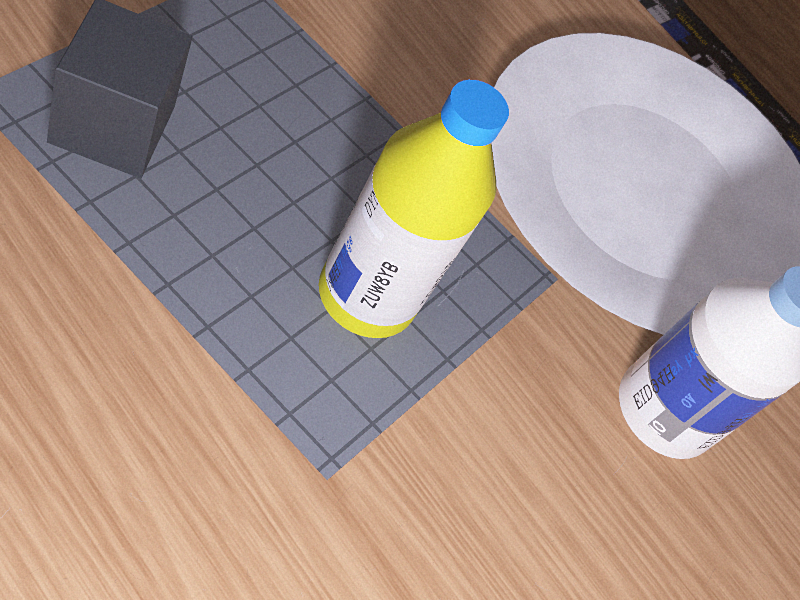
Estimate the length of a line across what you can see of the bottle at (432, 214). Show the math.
True size ≈ 6.1 cm
Endpoints: (367, 180), (470, 234)
Size in pixels = √((470 - 367)² + (234 - 180)²) = 116 px
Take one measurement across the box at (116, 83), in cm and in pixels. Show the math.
True size ≈ 8.7 cm
Endpoints: (86, 157), (144, 16)
Size in pixels = √((144 - 86)² + (157 - 16)²) = 152 px
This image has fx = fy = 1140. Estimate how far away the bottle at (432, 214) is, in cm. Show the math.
Depth = focal length × true size / size in pixels = 1140 × 6.1 / 116 = 59.9 cm
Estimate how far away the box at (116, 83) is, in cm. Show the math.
Depth = focal length × true size / size in pixels = 1140 × 8.7 / 152 = 65.2 cm
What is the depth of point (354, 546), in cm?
60.1
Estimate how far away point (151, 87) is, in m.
0.63
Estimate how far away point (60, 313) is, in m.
0.61
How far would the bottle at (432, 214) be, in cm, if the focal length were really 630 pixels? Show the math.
Depth = focal length × true size / size in pixels = 630 × 6.1 / 116 = 33.1 cm
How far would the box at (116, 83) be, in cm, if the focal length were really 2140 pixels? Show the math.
Depth = focal length × true size / size in pixels = 2140 × 8.7 / 152 = 122.5 cm
